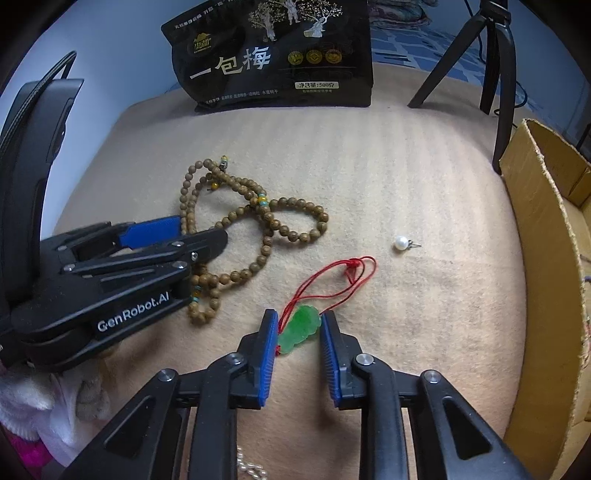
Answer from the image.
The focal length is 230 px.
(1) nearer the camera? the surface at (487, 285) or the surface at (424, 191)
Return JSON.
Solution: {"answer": "surface at (487, 285)"}
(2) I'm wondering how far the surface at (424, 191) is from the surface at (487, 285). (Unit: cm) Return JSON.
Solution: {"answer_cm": 8.1}
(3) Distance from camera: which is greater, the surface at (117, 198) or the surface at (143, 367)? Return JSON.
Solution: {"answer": "surface at (117, 198)"}
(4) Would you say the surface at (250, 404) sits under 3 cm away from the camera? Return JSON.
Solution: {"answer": false}
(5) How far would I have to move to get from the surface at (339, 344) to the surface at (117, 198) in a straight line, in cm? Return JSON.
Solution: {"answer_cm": 29.3}
